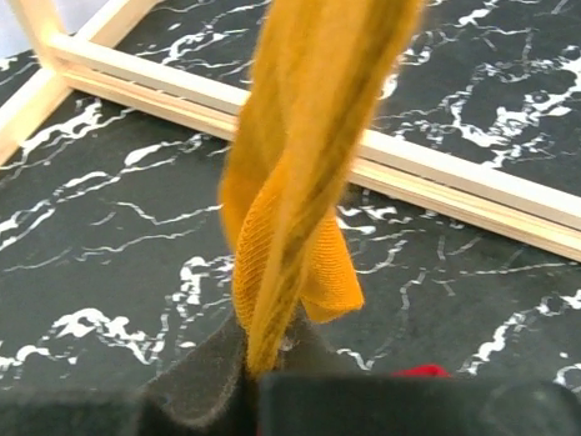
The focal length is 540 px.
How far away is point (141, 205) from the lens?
0.36m

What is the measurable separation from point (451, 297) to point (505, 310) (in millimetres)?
31

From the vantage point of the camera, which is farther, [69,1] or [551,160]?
[69,1]

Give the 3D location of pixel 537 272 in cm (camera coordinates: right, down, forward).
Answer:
(15.0, 3.3, 32.4)

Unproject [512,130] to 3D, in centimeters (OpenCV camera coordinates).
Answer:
(15.9, -6.2, 38.5)

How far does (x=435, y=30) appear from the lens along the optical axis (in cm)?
44.2

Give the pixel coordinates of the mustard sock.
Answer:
[316, 118]

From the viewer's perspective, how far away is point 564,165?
1.202 ft

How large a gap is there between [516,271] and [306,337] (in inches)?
10.25

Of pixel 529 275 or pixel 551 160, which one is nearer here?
pixel 529 275

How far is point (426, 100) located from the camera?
0.40 meters

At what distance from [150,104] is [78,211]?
0.09 meters

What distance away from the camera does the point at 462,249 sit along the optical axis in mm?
334

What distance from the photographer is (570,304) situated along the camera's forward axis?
31.3 centimetres

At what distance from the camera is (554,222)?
1.032 ft

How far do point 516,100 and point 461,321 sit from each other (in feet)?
0.61

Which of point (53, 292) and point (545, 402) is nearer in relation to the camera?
point (545, 402)

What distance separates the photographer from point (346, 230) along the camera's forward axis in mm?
344
